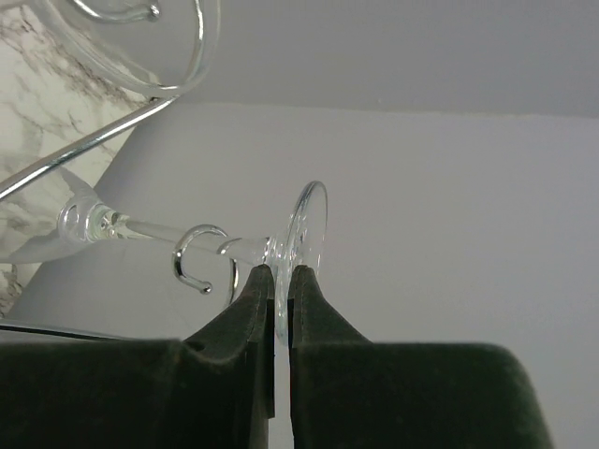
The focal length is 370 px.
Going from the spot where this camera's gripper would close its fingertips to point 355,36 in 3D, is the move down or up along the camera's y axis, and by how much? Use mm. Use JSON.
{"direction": "up", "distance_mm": 219}

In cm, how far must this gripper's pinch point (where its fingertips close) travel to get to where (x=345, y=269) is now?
22.8

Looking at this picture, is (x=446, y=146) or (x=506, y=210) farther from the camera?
(x=446, y=146)

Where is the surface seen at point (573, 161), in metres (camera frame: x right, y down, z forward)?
(0.272, -0.065, 0.363)

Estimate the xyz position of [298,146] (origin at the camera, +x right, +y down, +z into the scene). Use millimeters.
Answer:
(-5, -102, 468)

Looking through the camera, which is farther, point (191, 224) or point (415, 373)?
point (191, 224)

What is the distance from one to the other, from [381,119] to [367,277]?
208mm

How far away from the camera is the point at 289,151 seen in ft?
1.537

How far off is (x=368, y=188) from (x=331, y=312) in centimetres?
32.9

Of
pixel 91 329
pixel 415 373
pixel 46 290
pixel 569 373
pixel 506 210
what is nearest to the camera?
pixel 415 373

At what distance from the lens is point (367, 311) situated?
34.3 centimetres

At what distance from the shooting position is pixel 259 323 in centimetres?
8.8

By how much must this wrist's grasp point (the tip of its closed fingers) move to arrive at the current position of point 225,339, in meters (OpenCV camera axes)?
(-0.010, 0.004, -0.072)

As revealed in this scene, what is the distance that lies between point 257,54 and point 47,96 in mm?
243

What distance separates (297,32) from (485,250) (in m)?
0.300

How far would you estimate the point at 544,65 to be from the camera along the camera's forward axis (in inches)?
13.69

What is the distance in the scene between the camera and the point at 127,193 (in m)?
0.499

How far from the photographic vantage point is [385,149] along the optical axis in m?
0.431

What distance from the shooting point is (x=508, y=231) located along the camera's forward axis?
0.347 meters

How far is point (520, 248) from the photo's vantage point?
0.336m

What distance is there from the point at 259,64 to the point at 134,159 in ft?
0.744

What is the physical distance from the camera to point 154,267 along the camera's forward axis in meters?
0.429

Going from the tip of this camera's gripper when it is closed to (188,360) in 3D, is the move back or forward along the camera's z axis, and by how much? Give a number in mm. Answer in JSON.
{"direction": "back", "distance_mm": 110}

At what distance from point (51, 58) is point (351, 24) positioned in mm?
331

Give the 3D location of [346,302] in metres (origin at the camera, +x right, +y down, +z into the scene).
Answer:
(0.043, 0.073, 0.353)

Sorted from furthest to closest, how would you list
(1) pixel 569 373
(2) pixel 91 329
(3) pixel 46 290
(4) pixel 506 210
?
(3) pixel 46 290, (2) pixel 91 329, (4) pixel 506 210, (1) pixel 569 373

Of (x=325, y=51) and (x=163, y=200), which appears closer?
(x=325, y=51)
